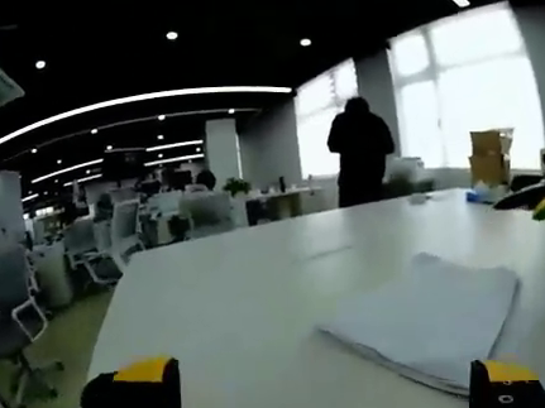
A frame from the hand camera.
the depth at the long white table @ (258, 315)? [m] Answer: 0.368
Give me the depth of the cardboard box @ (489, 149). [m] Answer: 1.270
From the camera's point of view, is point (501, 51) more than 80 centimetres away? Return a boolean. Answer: True
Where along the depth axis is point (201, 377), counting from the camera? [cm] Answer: 23.7
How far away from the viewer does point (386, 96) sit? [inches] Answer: 118.8
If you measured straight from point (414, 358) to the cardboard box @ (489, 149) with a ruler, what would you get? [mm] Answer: 1717
